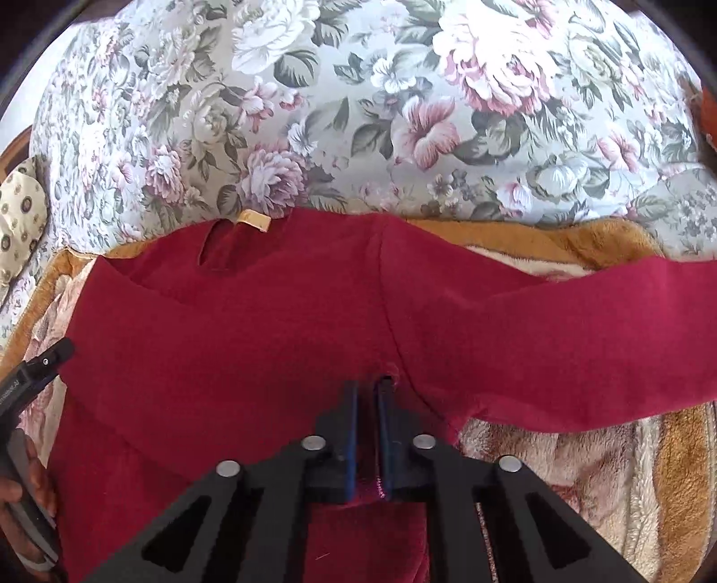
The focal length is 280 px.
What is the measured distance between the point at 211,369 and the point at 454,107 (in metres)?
0.27

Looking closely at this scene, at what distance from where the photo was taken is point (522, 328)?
0.408 ft

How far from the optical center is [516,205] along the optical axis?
0.694 feet

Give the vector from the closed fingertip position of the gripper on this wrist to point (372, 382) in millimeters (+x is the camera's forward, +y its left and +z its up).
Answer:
(2, -4, 6)

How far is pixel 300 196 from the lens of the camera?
0.25m

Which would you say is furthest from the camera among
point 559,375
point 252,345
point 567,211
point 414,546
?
point 567,211

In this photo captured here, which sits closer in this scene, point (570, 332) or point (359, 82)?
point (570, 332)

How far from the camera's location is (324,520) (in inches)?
3.97

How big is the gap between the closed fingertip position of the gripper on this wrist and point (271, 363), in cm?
5.5

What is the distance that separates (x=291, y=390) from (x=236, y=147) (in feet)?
0.79

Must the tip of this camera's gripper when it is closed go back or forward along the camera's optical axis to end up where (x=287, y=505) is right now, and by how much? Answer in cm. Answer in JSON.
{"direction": "back", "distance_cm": 7.5}

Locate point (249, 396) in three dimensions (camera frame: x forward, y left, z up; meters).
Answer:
(0.137, 0.060, -0.042)

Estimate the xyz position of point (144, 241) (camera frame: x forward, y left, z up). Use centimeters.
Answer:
(30.6, 32.1, 11.5)

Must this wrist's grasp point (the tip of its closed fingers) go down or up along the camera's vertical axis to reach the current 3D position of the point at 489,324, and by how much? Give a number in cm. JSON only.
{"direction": "up", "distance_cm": 3.3}

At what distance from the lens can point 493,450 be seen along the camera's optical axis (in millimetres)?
116

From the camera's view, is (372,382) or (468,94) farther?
(468,94)

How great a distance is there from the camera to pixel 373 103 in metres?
0.18

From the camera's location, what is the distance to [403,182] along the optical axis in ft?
0.74

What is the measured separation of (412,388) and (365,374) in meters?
0.02

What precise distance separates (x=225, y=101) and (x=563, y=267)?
13.88 inches

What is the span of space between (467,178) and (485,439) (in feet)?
0.68

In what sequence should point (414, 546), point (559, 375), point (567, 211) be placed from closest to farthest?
point (414, 546) → point (559, 375) → point (567, 211)

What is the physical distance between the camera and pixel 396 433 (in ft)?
0.28

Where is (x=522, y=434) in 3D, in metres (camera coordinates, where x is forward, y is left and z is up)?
(0.118, -0.084, -0.060)

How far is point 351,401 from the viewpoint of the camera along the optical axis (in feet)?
0.34

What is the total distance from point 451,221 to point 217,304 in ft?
0.69

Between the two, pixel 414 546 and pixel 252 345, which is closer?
pixel 414 546
